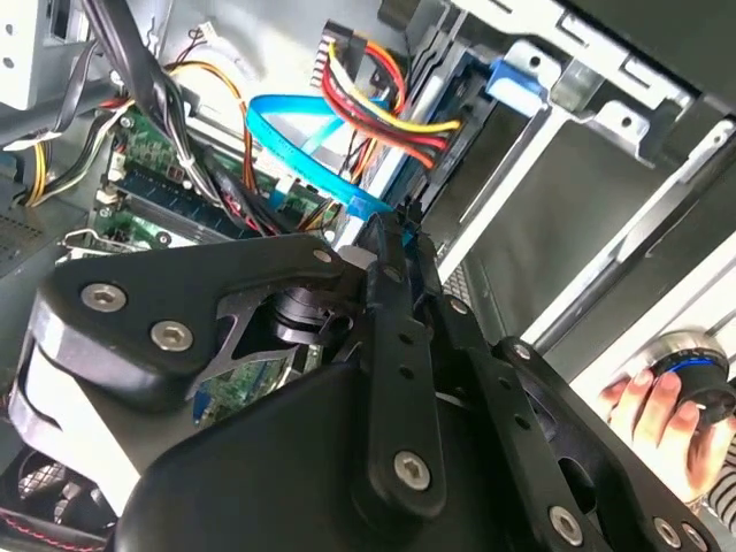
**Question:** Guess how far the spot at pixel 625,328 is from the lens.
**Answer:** I'd estimate 164 mm.

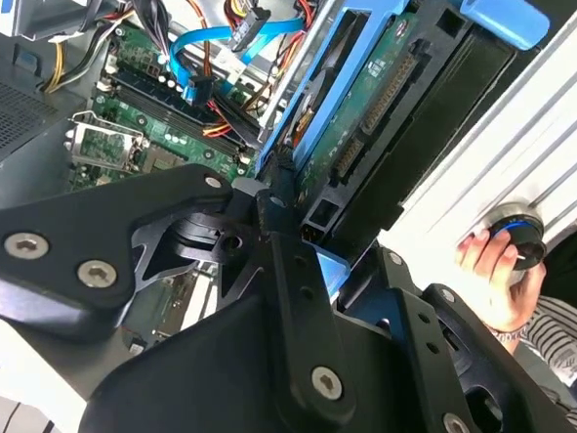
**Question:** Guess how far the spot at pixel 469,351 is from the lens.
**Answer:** I'd estimate 102 mm.

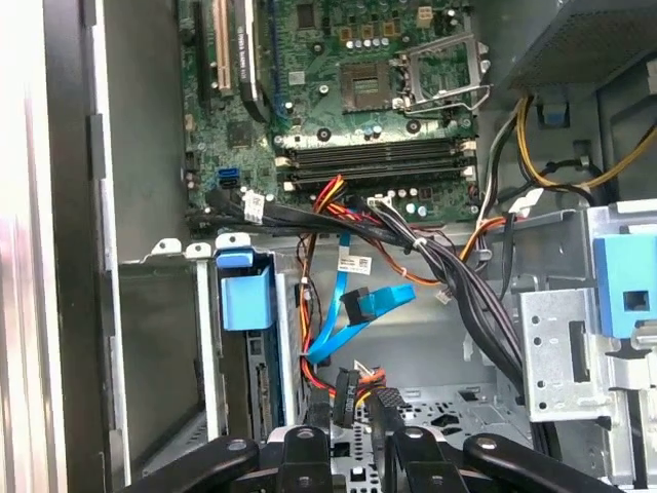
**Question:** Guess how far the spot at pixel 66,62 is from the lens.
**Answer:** I'd estimate 192 mm.

